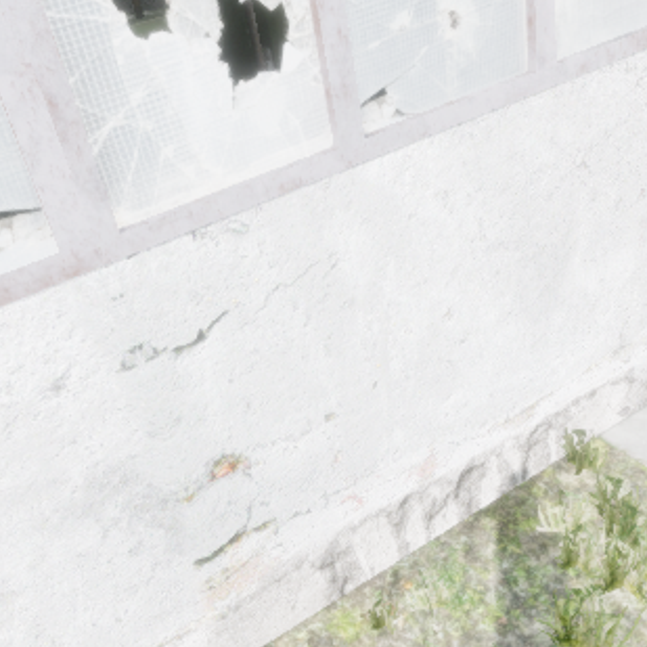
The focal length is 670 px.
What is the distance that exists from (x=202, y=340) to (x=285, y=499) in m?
1.20

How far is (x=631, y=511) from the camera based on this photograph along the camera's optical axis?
436 cm

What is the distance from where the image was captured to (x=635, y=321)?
5.09 metres

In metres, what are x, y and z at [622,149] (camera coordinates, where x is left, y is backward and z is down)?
(-1.78, -4.34, -1.07)

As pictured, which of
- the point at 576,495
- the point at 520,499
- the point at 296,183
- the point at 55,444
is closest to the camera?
the point at 55,444

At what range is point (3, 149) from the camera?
1836 centimetres

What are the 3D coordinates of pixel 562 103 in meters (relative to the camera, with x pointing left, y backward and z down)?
(-1.30, -3.91, -1.24)

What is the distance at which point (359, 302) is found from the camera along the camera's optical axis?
3.63m

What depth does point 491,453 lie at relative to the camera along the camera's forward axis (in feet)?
15.6

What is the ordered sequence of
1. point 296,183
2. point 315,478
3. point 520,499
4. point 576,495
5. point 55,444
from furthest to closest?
1. point 520,499
2. point 576,495
3. point 315,478
4. point 296,183
5. point 55,444

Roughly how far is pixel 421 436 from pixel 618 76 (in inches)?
94.6

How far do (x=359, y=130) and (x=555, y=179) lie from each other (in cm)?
144

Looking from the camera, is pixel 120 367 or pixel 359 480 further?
pixel 359 480

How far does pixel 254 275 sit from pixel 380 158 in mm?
864

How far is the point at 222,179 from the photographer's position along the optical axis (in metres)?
10.3

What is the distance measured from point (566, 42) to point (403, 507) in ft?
31.0

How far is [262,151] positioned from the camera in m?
13.1

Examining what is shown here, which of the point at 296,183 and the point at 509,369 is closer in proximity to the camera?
the point at 296,183

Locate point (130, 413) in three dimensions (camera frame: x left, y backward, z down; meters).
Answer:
(0.93, -3.11, 0.42)

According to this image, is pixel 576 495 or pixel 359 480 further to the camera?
pixel 576 495

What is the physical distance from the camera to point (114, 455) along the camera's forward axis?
3.14 metres

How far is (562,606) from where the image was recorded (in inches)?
151

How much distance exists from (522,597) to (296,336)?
7.25 feet
